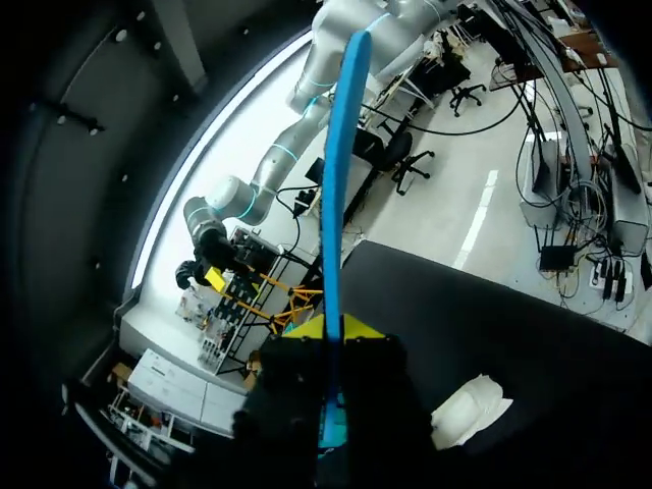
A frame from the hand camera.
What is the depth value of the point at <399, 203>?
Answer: That's 2.343 m.
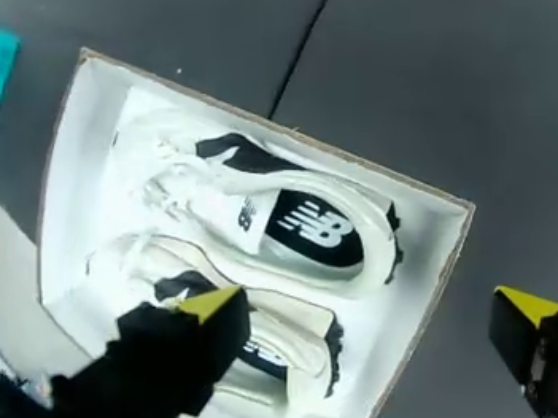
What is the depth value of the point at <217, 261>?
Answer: That's 0.351 m.
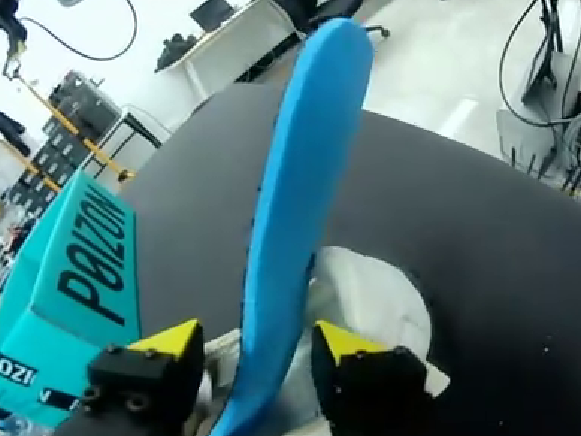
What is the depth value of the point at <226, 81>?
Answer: That's 2.905 m.
